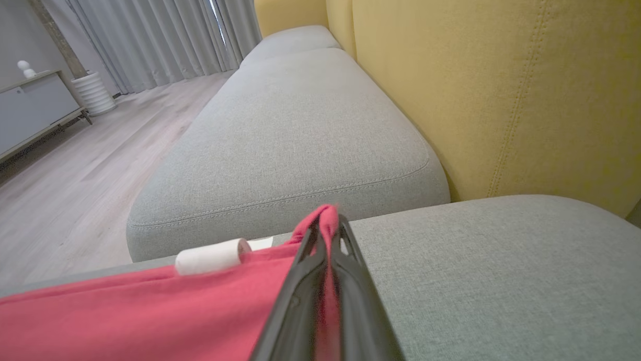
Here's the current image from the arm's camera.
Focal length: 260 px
<question>Work out how far the surface at 357,209 is from the camera's viewpoint.
A. 240 millimeters
B. 386 millimeters</question>
<answer>B. 386 millimeters</answer>
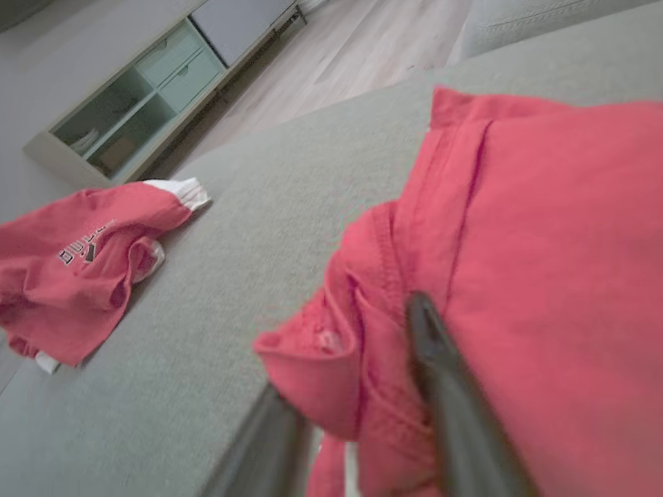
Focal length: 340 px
<question>Work out how far the surface at 332,217 is from the camera's viewpoint.
A. 111 millimeters
B. 206 millimeters
C. 59 millimeters
D. 32 millimeters</question>
<answer>B. 206 millimeters</answer>
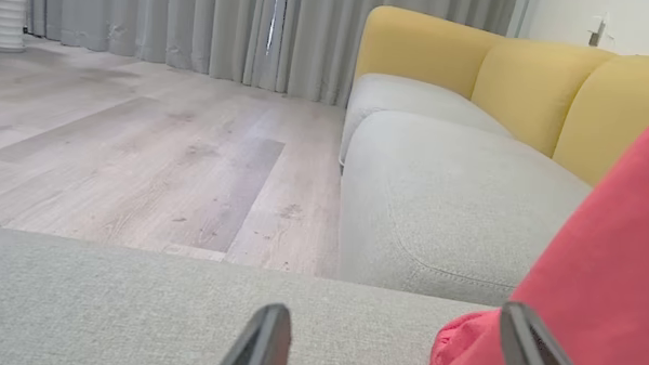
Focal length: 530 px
<question>Work out how far the surface at 379,54 is from the camera's viewpoint.
A. 1490 millimeters
B. 2804 millimeters
C. 421 millimeters
D. 792 millimeters</question>
<answer>B. 2804 millimeters</answer>
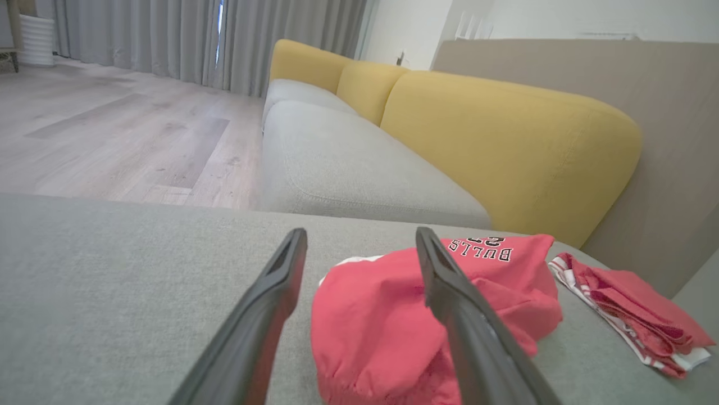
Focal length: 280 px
<question>Work out how far the surface at 65,355 is from the camera's viewpoint.
A. 146 millimeters
B. 68 millimeters</question>
<answer>A. 146 millimeters</answer>
